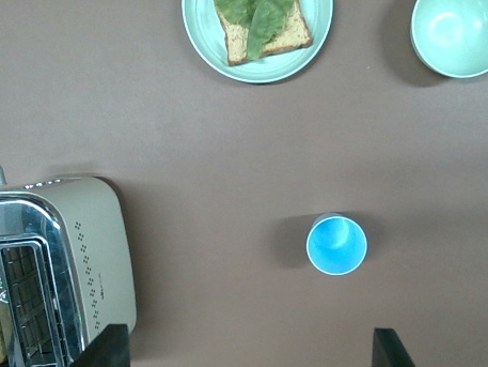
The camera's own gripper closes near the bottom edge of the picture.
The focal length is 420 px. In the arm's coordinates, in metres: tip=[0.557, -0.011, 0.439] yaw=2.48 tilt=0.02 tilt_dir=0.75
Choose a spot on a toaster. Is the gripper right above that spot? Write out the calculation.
Toaster: pixel (50, 238)
Where the gripper would land: (272, 204)
Error right in the picture ≈ -0.231 m
Error up in the picture ≈ -0.008 m
Picture right, in the arm's axes = (cos(yaw), sin(yaw)) = (cos(2.48), sin(2.48)) = (-0.789, 0.614)
Picture up, in the arm's axes = (-sin(yaw), cos(yaw)) = (-0.614, -0.789)
Move = error right * picture right + error up * picture up = -0.231 * (-0.789, 0.614) + (-0.008) * (-0.614, -0.789) = (0.187, -0.136) m
Goal = tip + move = (0.557, -0.011) + (0.187, -0.136) = (0.744, -0.147) m
Length of the move = sqrt(0.187^2 + (-0.136)^2) = 0.231 m
Lined up (within 0.02 m)? 0.231 >= 0.02, so no
